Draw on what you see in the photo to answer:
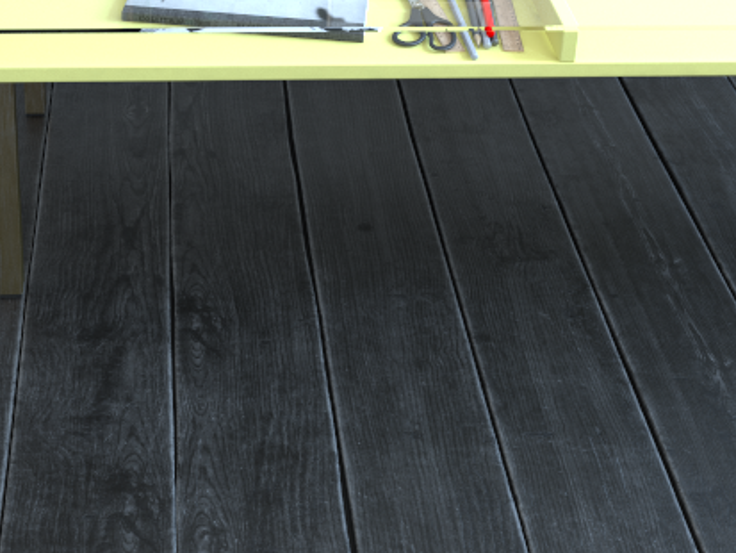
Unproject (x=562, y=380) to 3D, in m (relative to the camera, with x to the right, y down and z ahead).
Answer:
(0.22, 0.12, 1.85)

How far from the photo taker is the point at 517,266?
6.64 ft

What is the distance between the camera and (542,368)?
187 centimetres

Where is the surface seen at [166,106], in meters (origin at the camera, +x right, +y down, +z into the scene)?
(-0.29, -0.25, 2.29)

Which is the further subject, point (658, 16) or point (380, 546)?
point (658, 16)

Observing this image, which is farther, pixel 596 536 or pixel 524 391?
pixel 524 391

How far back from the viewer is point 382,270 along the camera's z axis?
6.56ft

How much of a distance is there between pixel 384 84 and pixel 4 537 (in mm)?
1018

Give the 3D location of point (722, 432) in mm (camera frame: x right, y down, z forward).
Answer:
(391, 167, 1799)

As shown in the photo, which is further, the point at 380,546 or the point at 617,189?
the point at 617,189

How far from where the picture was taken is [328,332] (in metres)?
1.89

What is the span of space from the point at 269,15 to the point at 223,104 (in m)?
9.12

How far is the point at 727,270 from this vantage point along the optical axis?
2.05 meters

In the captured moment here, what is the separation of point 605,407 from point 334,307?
344 mm

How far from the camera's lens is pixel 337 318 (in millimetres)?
1917

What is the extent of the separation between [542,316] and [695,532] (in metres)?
0.36

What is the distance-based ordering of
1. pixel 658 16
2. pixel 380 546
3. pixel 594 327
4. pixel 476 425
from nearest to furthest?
pixel 380 546, pixel 476 425, pixel 594 327, pixel 658 16

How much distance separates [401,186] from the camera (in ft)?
7.08

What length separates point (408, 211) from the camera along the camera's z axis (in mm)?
2109

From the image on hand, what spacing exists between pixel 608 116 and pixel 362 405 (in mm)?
755

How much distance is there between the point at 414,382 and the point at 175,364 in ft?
0.89

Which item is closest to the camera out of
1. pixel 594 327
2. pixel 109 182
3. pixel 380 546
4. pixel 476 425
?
pixel 380 546

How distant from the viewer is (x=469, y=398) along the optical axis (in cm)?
182
